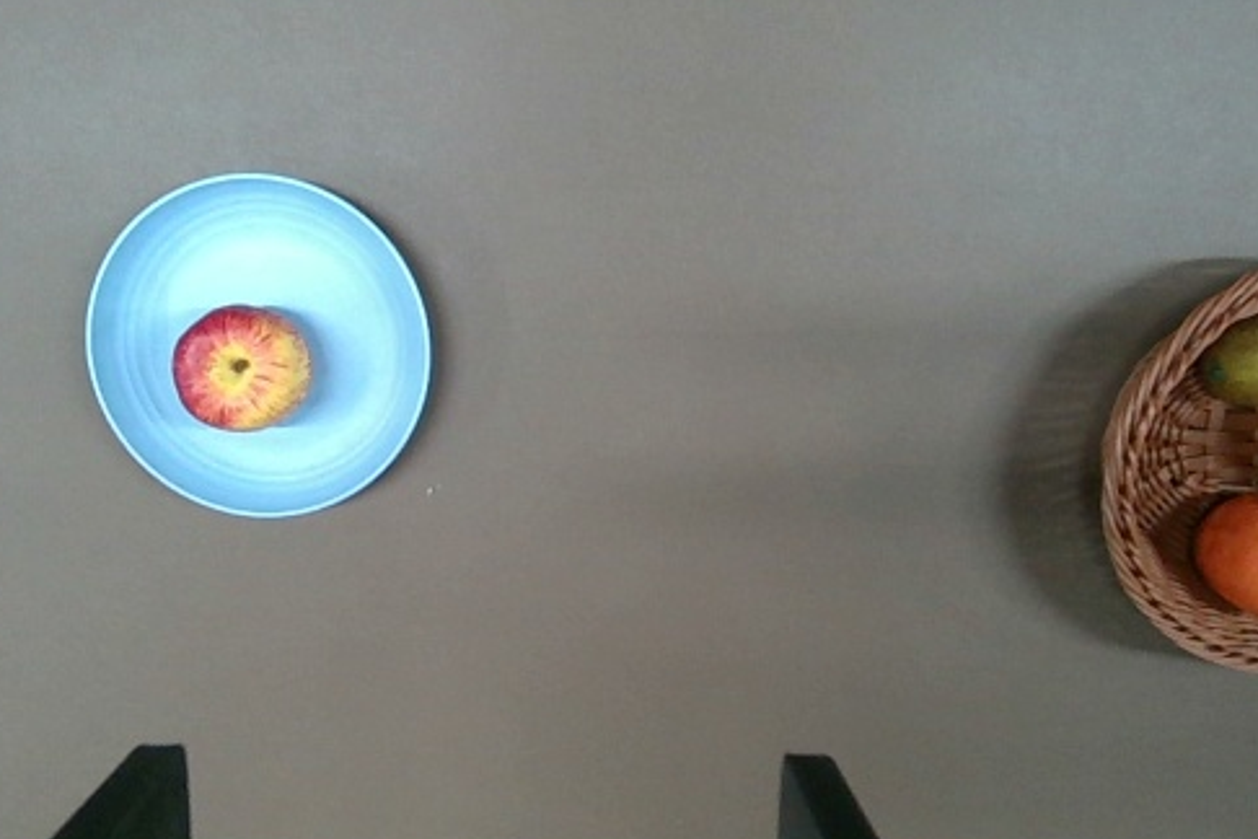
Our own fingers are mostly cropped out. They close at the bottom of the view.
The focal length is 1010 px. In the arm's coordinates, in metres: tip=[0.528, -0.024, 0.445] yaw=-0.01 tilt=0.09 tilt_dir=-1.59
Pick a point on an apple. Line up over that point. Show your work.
Apple: at (239, 358)
Where the gripper would land: (533, 407)
Error right in the picture: about -0.155 m
Error up in the picture: about 0.038 m
Picture right, in the arm's axes = (cos(yaw), sin(yaw)) = (cos(-0.01), sin(-0.01)) = (1.000, -0.010)
Picture up, in the arm's axes = (-sin(yaw), cos(yaw)) = (0.010, 1.000)
Move = error right * picture right + error up * picture up = -0.155 * (1.000, -0.010) + 0.038 * (0.010, 1.000) = (-0.155, 0.040) m
New position = tip + move = (0.528, -0.024) + (-0.155, 0.040) = (0.373, 0.016) m
Length of the move = sqrt((-0.155)^2 + 0.040^2) = 0.160 m
Lined up already (within 0.02 m)? 0.160 >= 0.02, so no
